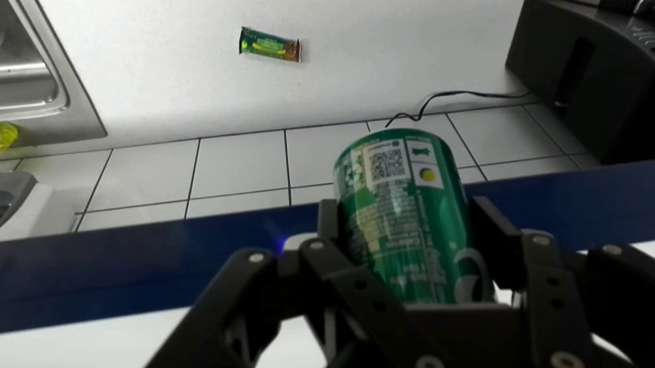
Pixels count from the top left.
Q: What's the distance from my viewpoint to the can located at (396,224)?
A: That's 13.8 centimetres.
Q: How far is pixel (397,161) from where the picture was taken?
A: Maybe 15.2 centimetres.
Q: Which one is less deep in the scene, pixel (22,13) or pixel (573,187)?
A: It's pixel (573,187).
Q: I want to know how far pixel (330,38) is from the camera.
A: 79.4 centimetres, roughly.
